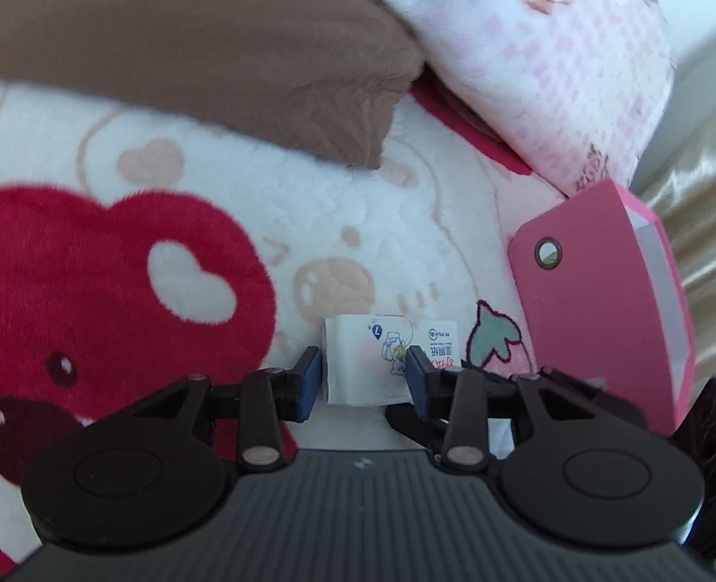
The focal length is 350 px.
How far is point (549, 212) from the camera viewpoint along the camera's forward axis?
23.3 centimetres

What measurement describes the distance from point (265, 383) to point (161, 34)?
154mm

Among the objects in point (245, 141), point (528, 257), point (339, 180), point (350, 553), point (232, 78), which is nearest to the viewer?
point (350, 553)

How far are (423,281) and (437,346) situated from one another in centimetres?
5.2

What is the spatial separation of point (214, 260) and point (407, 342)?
0.093 meters

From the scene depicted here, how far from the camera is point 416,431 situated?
156 mm

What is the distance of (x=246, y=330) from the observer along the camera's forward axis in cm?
14.4

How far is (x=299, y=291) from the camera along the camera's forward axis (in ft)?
0.538

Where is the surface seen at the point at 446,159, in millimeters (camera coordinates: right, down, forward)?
(69, -103, 253)

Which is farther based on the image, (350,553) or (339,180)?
(339,180)

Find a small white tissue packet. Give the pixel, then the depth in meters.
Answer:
(358, 359), 0.145 meters

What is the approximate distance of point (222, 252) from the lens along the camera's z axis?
0.146 meters

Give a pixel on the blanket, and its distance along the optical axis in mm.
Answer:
(101, 266), 112 mm

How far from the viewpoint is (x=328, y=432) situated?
0.148 m

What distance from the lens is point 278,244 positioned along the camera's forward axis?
0.537ft

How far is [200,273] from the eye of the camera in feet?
0.454

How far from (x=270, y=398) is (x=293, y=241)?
0.098m

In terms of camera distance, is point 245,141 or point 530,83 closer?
point 245,141

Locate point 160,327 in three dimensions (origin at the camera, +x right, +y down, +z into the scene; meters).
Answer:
(-0.078, 0.015, 0.122)
